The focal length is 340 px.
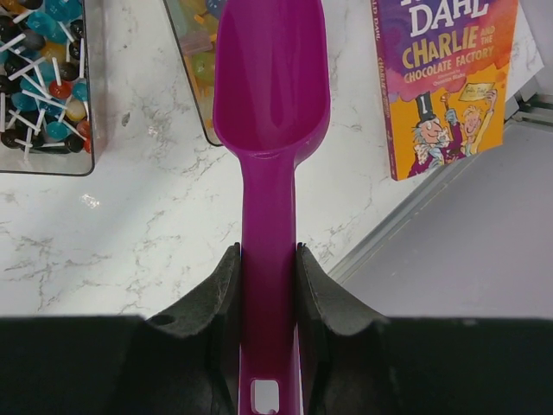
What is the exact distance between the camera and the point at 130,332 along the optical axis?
0.037m

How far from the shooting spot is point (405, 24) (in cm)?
29.9

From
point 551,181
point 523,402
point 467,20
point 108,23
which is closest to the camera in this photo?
point 523,402

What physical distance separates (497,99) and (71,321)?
42.3cm

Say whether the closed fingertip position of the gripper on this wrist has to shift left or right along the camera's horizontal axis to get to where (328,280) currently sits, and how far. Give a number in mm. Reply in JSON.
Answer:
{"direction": "right", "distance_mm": 18}

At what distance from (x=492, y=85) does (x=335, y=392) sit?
384mm

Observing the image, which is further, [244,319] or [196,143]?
[196,143]

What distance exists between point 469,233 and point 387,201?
0.337 feet

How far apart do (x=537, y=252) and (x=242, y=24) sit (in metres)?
0.345

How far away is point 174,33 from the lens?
0.882 ft

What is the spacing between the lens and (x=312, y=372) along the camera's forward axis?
81 mm

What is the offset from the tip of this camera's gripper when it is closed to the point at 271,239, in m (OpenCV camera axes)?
(0.001, -0.009, -0.014)

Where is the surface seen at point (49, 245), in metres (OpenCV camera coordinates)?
(-0.211, 0.034, 0.313)

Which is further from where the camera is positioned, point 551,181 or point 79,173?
point 551,181

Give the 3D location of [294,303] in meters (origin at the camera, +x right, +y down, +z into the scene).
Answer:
(0.007, 0.037, 0.131)

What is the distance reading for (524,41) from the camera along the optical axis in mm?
350

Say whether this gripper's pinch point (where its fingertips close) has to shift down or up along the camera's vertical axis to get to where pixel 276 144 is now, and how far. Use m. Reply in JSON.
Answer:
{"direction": "up", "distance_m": 0.049}

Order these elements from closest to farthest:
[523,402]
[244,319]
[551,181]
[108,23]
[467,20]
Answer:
1. [523,402]
2. [244,319]
3. [108,23]
4. [467,20]
5. [551,181]

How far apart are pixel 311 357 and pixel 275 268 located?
0.051 metres

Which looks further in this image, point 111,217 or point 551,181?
point 551,181

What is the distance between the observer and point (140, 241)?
1.101 feet

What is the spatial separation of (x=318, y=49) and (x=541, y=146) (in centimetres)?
36.6

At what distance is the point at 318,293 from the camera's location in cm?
9.2

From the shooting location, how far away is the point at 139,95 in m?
0.281

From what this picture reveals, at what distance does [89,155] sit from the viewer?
11.41 inches

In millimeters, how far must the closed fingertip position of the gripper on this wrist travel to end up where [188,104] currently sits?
197

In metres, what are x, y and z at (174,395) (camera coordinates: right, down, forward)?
(-0.016, 0.029, 0.052)
